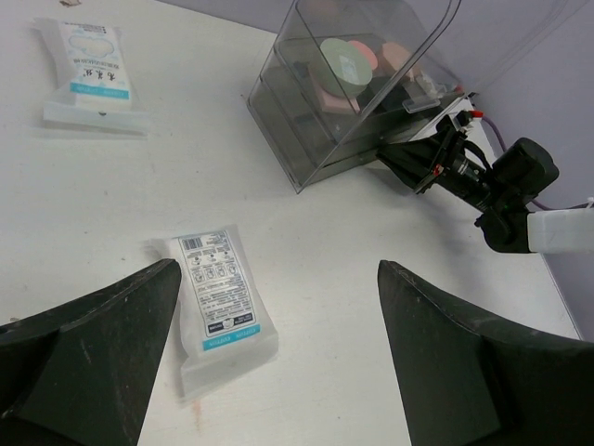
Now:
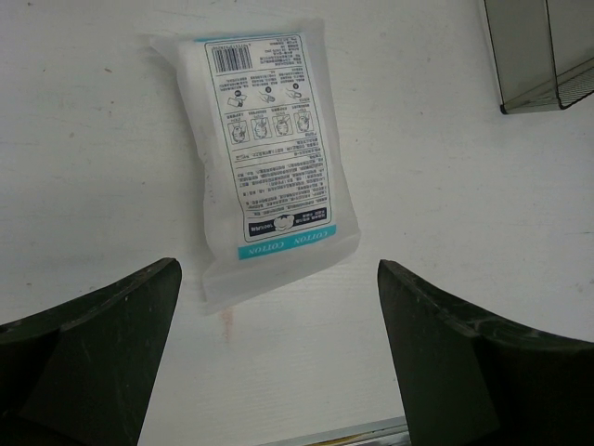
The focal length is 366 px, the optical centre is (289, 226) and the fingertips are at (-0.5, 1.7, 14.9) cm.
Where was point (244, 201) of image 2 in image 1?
[204, 312]
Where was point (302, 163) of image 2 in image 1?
[234, 289]
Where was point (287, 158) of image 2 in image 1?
[225, 287]
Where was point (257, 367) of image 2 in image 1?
out of view
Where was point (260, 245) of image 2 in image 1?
[215, 339]
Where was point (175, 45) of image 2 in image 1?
[163, 241]
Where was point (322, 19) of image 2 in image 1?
[236, 224]
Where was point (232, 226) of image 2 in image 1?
[198, 329]
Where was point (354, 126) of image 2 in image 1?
[263, 276]
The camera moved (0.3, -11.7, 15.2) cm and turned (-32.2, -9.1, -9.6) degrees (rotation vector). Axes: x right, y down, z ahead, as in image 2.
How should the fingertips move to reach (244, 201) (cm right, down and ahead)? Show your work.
Match in image 1: (204, 312)
Lens distortion: small
Without the rotation = (204, 312) rotated by (32.2, 9.1, 9.6) degrees = (267, 90)
Disparity in y = 90 - 201 = -111 px
Pixels from centre = 90 - 226 = -136 px
Depth = (focal length × move down - pixels from centre × move ahead) / disparity = (366 × (-11.7) - (-136) × 15.2) / (-111) = (-4282.2 - (-2067.2)) / (-111) = -2215 / (-111) = 20.0 cm
Right of the camera = (x - centre x) × depth / focal length = (244 - 289) × 20.0 / 366 = -2.5 cm
Down from the camera = (y - centre y) × depth / focal length = (201 - 226) × 20.0 / 366 = -1.4 cm
From the fingertips = (right, down, depth) - fingertips = (-2.5, -1.4, 20.0) - (-0.5, 1.7, 14.9) = (-2.0, -3.1, 5.1) cm
Would the fingertips close on that exact spot? no
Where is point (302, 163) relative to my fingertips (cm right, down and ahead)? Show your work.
Match in image 1: (234, 289)
Lens distortion: small
Without the rotation = (234, 289) rotated by (32.2, 9.1, 9.6) degrees = (300, 70)
Disparity in y = 70 - 163 = -93 px
Pixels from centre = 70 - 226 = -156 px
Depth = (focal length × move down - pixels from centre × move ahead) / disparity = (366 × (-11.7) - (-156) × 15.2) / (-93) = (-4282.2 - (-2371.2)) / (-93) = -1911 / (-93) = 20.5 cm
Right of the camera = (x - centre x) × depth / focal length = (302 - 289) × 20.5 / 366 = 0.7 cm
Down from the camera = (y - centre y) × depth / focal length = (163 - 226) × 20.5 / 366 = -3.5 cm
From the fingertips = (right, down, depth) - fingertips = (0.7, -3.5, 20.5) - (-0.5, 1.7, 14.9) = (1.2, -5.2, 5.6) cm
Would the fingertips close on that exact spot? no
